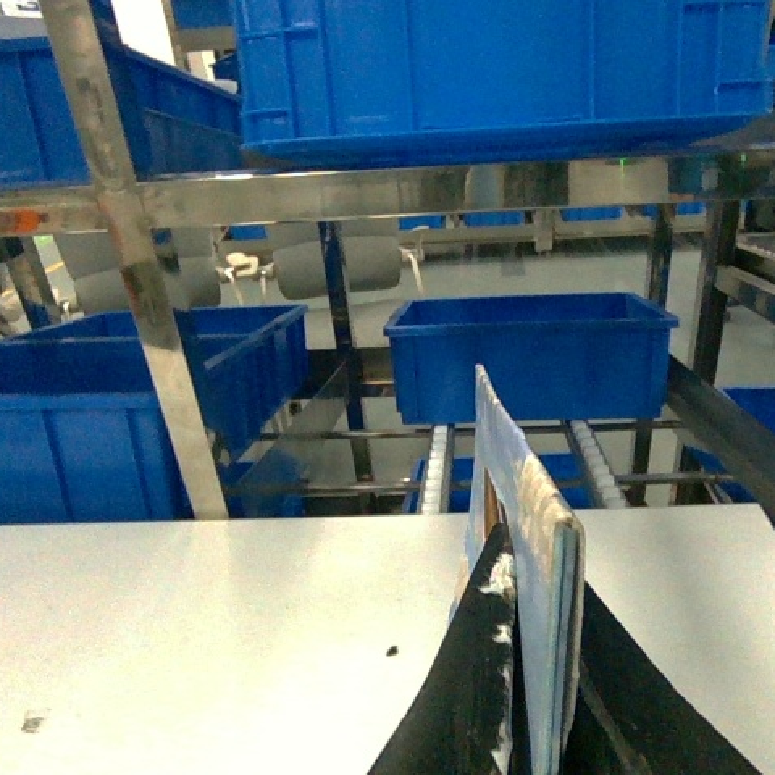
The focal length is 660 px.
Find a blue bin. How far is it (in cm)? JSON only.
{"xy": [578, 356], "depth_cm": 103.9}
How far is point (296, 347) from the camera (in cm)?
124.7
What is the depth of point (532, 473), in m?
0.087
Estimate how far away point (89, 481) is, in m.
0.746
